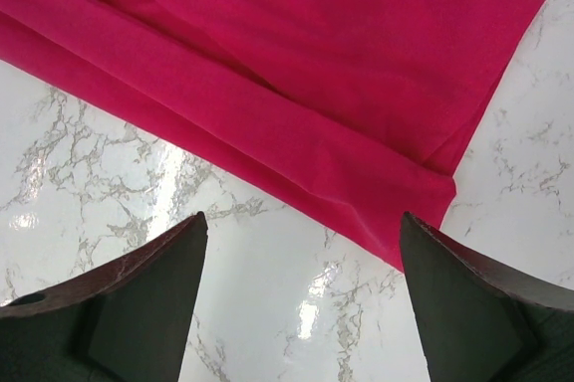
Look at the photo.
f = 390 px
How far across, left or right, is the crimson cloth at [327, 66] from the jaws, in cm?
1.6 centimetres to the right
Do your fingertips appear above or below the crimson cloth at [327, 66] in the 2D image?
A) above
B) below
B) below
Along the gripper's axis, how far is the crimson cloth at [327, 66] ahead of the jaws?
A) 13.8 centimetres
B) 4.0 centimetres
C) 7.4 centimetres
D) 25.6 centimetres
A) 13.8 centimetres
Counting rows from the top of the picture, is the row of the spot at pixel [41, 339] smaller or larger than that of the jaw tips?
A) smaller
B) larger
B) larger
